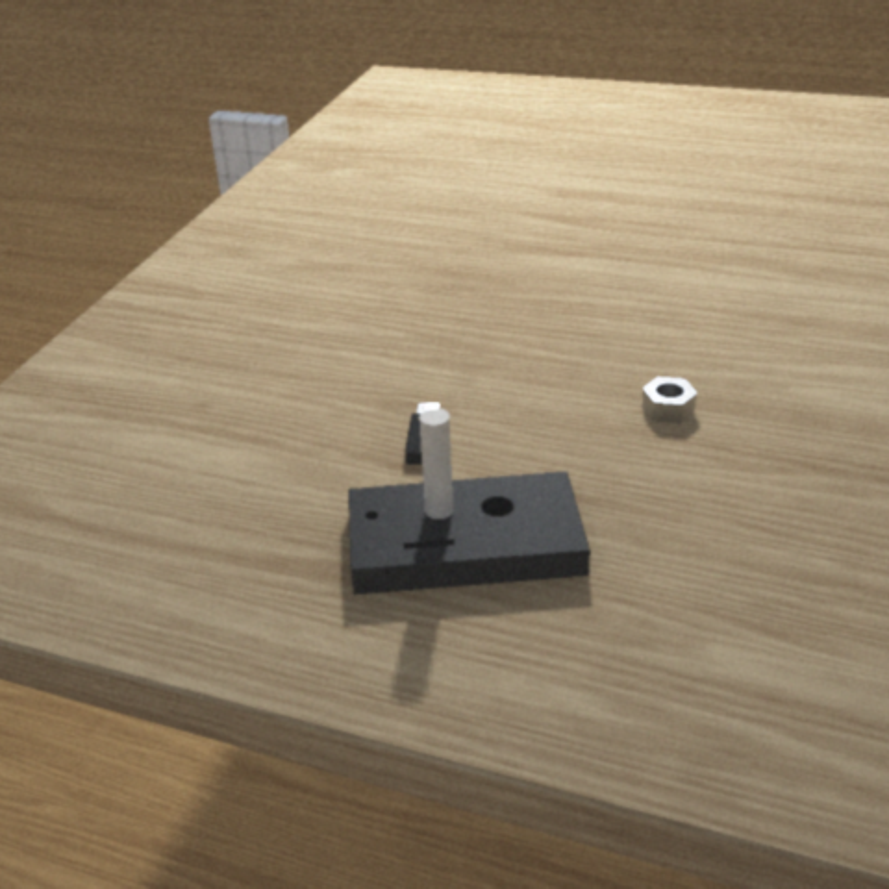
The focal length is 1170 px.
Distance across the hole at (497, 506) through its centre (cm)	1.7
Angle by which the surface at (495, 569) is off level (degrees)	90
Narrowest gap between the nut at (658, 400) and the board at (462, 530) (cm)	8.4
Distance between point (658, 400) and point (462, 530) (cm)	15.7
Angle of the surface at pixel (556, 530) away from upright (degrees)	90
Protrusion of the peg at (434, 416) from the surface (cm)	5.7
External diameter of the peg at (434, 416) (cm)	1.4
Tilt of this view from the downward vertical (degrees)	54
